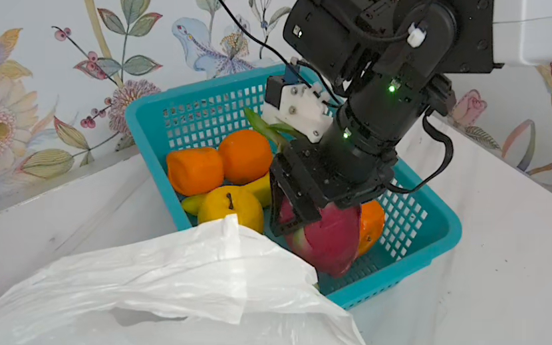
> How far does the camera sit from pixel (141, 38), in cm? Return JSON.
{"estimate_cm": 65.5}
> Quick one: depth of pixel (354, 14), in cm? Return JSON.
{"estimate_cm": 33.6}
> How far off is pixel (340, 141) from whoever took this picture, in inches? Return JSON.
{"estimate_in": 15.1}
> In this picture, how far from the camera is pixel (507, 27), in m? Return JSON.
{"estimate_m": 0.268}
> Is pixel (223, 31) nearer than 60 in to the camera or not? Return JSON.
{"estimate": true}
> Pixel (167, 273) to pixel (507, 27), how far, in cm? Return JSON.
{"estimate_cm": 23.2}
